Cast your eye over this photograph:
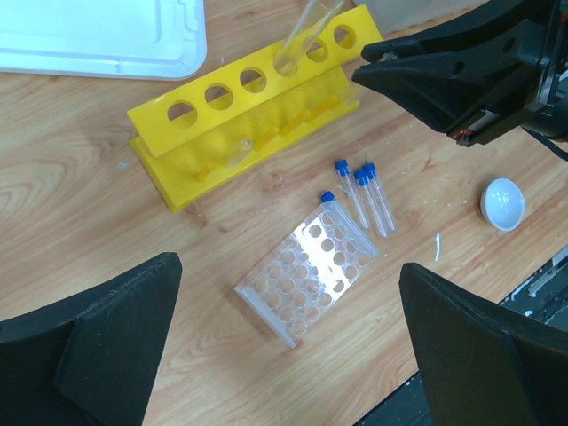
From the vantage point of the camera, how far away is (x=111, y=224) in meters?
0.352

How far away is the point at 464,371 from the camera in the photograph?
9.2 cm

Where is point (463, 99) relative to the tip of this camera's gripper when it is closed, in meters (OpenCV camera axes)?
(0.116, -0.094, 0.099)

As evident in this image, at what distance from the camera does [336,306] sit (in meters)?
0.416

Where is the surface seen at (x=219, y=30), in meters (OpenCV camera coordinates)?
(-0.066, -0.187, 0.394)

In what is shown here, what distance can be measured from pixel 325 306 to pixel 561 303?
36.5 cm

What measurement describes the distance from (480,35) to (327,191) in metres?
0.221

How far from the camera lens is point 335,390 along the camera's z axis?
0.410m

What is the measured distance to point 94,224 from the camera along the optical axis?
1.141 feet

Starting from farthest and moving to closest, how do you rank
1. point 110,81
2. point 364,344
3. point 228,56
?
point 364,344 > point 228,56 > point 110,81

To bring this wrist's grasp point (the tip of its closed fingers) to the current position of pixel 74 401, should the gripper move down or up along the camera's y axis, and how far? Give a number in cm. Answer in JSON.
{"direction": "down", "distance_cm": 1.9}

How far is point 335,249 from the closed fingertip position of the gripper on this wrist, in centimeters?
26.2

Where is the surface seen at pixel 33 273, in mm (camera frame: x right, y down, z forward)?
(-217, 53, 331)

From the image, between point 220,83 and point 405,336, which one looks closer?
point 220,83

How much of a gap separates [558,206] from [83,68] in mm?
608

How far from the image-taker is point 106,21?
358 mm

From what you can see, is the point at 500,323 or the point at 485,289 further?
the point at 485,289

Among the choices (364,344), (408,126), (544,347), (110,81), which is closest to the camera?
(544,347)

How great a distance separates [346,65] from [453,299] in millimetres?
386

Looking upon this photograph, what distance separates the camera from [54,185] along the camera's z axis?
0.340m

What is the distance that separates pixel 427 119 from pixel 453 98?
3.0 centimetres

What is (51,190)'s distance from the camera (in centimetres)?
33.9

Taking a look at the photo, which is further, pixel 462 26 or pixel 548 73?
pixel 462 26

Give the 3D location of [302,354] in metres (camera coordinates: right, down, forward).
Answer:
(0.019, 0.149, 0.402)

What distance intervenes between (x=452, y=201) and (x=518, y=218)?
0.297 feet

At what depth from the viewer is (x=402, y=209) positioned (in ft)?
1.473

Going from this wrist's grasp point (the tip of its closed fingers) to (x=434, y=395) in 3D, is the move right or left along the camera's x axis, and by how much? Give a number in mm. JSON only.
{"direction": "right", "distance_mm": 43}
